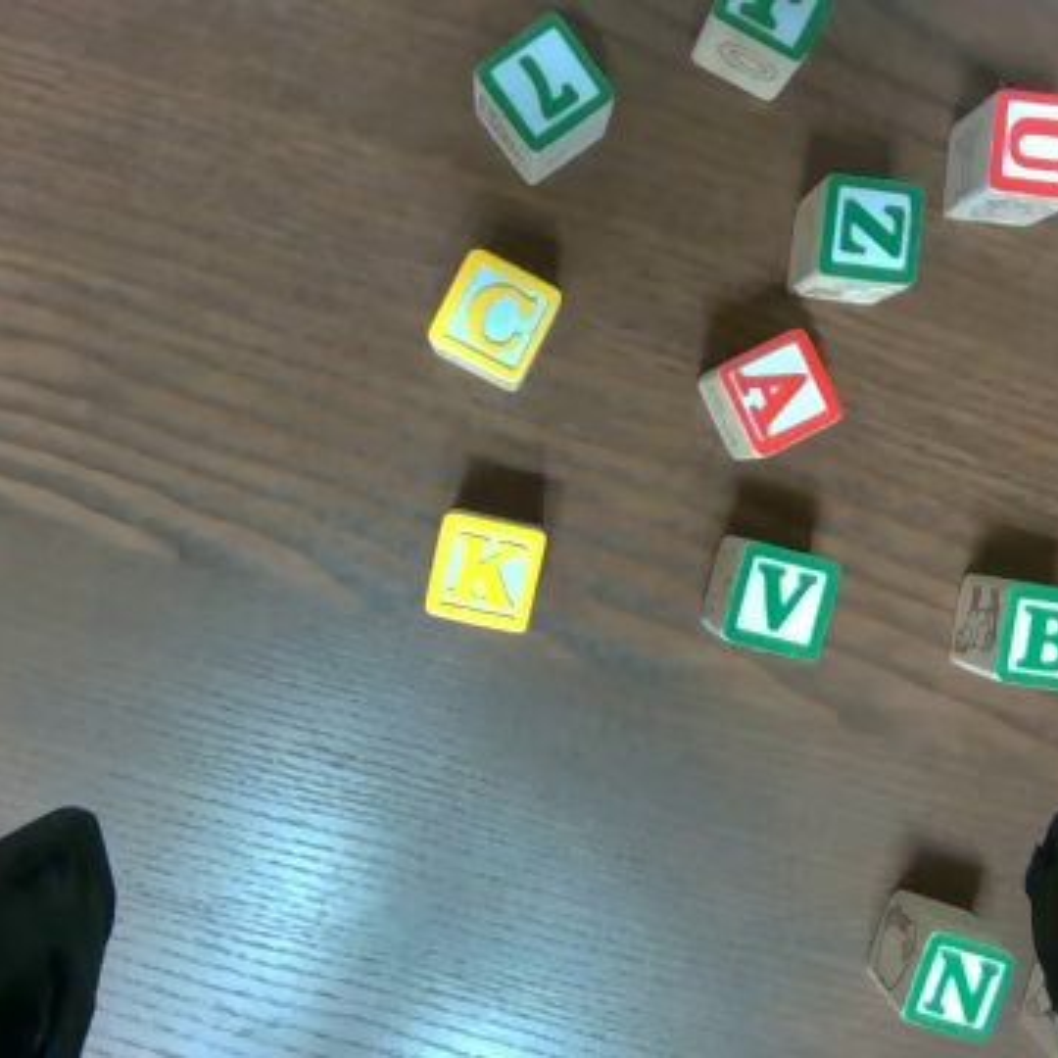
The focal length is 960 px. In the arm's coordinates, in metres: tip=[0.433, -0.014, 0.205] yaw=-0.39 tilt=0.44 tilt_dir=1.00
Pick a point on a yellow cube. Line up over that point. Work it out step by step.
Yellow cube: at (501, 307)
Spot straight below the gripper: (502, 633)
Error right in the picture: about -0.002 m
Error up in the picture: about 0.093 m
Picture right, in the arm's axes = (cos(yaw), sin(yaw)) = (cos(-0.39), sin(-0.39)) = (0.925, -0.380)
Picture up, in the arm's axes = (-sin(yaw), cos(yaw)) = (0.380, 0.925)
Move = error right * picture right + error up * picture up = -0.002 * (0.925, -0.380) + 0.093 * (0.380, 0.925) = (0.033, 0.087) m
Target = tip + move = (0.433, -0.014) + (0.033, 0.087) = (0.466, 0.073) m
Length of the move = sqrt(0.033^2 + 0.087^2) = 0.093 m
Lined up before the move (within 0.02 m)? 0.093 >= 0.02, so no
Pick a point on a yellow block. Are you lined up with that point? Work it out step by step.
Yellow block: at (486, 568)
Spot straight below the gripper: (502, 633)
Error right in the picture: about -0.004 m
Error up in the picture: about 0.019 m
Picture right, in the arm's axes = (cos(yaw), sin(yaw)) = (cos(-0.39), sin(-0.39)) = (0.925, -0.380)
Picture up, in the arm's axes = (-sin(yaw), cos(yaw)) = (0.380, 0.925)
Move = error right * picture right + error up * picture up = -0.004 * (0.925, -0.380) + 0.019 * (0.380, 0.925) = (0.004, 0.019) m
Target = tip + move = (0.433, -0.014) + (0.004, 0.019) = (0.437, 0.005) m
Length of the move = sqrt(0.004^2 + 0.019^2) = 0.019 m
Lined up (within 0.02 m)? 0.019 < 0.02, so yes
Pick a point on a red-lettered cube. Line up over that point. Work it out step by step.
Red-lettered cube: at (768, 395)
Spot straight below the gripper: (502, 633)
Error right in the picture: about 0.076 m
Error up in the picture: about 0.070 m
Picture right, in the arm's axes = (cos(yaw), sin(yaw)) = (cos(-0.39), sin(-0.39)) = (0.925, -0.380)
Picture up, in the arm's axes = (-sin(yaw), cos(yaw)) = (0.380, 0.925)
Move = error right * picture right + error up * picture up = 0.076 * (0.925, -0.380) + 0.070 * (0.380, 0.925) = (0.097, 0.036) m
Target = tip + move = (0.433, -0.014) + (0.097, 0.036) = (0.530, 0.022) m
Length of the move = sqrt(0.097^2 + 0.036^2) = 0.103 m
Lined up before the move (within 0.02 m)? 0.103 >= 0.02, so no
